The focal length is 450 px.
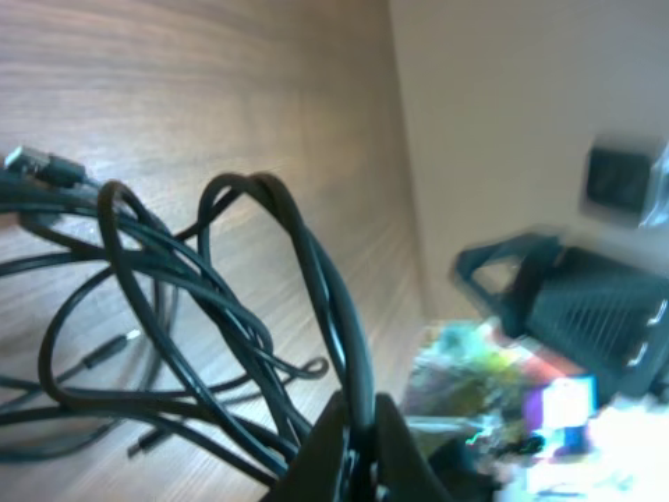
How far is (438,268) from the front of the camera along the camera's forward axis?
3.099 ft

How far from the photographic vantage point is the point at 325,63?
53.2 centimetres

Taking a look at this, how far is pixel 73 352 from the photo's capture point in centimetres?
22.7

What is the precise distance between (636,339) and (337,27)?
0.52m

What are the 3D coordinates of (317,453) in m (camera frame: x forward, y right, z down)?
(0.065, -0.002, 0.029)

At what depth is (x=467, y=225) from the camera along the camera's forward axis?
895 mm

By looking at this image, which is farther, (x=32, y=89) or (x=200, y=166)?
(x=200, y=166)

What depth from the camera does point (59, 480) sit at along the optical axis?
21.8 cm

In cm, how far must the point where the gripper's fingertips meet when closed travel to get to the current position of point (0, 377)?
17.8

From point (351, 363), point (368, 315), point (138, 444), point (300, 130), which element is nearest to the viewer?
point (351, 363)

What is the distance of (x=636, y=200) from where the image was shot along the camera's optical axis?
0.23 metres

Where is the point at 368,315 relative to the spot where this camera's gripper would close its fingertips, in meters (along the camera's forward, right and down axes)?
(0.535, 0.043, 0.056)

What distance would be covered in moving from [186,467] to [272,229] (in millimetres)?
198

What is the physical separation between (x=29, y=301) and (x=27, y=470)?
0.07 metres

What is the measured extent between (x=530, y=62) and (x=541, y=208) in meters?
0.26

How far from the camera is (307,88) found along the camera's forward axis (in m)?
0.48

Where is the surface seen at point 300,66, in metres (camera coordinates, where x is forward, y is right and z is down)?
(0.473, -0.035, -0.192)

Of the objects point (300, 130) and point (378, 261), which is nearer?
point (300, 130)

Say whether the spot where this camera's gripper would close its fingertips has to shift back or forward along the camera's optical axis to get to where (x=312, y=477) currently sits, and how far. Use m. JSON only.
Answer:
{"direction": "back", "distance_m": 0.036}

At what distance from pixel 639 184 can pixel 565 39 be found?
0.65 m

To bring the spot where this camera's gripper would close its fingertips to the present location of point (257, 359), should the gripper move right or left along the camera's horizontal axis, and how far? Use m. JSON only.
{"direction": "left", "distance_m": 0.033}

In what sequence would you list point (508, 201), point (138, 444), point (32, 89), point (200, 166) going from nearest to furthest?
point (32, 89) < point (138, 444) < point (200, 166) < point (508, 201)

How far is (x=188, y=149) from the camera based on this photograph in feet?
1.02

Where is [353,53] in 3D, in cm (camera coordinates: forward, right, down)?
(62.7, 2.7, -27.4)

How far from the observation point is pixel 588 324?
0.655 ft

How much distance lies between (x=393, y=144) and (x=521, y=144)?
0.788ft

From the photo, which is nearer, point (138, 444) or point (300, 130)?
point (138, 444)
